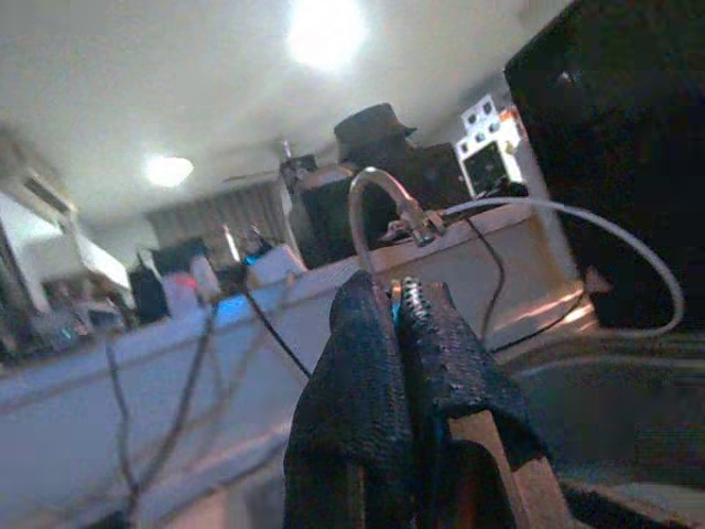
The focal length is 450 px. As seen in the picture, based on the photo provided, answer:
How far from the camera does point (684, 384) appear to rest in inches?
19.85

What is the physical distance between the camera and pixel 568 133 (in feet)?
2.06

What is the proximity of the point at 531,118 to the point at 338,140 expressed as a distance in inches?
15.79

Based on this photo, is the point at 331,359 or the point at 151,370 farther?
the point at 151,370

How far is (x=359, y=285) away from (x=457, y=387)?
3.1 cm

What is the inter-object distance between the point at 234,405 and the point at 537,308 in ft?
1.80

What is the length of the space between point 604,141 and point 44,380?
0.78 m

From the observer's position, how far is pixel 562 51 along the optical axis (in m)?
0.60

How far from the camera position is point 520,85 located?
0.67 meters

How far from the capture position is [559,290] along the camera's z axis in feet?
2.71

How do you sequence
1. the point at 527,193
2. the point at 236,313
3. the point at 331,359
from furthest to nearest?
the point at 527,193
the point at 236,313
the point at 331,359

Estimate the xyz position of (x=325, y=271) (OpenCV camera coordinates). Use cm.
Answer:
(-4.8, 1.1, 65.6)

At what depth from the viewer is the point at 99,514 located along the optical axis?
0.55 m

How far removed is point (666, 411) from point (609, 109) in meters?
0.38

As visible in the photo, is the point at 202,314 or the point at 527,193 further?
the point at 527,193

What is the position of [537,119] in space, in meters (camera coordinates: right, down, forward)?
(0.271, -0.219, 0.665)

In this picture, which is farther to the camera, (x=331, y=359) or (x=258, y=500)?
(x=258, y=500)

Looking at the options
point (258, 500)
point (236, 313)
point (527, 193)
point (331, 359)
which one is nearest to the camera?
point (331, 359)

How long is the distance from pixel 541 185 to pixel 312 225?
39.0cm

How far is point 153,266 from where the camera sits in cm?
65.9

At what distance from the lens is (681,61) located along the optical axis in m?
0.48

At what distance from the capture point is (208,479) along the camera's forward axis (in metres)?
0.59

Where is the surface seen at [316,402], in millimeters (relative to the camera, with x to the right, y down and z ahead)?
(-6, 20, 62)
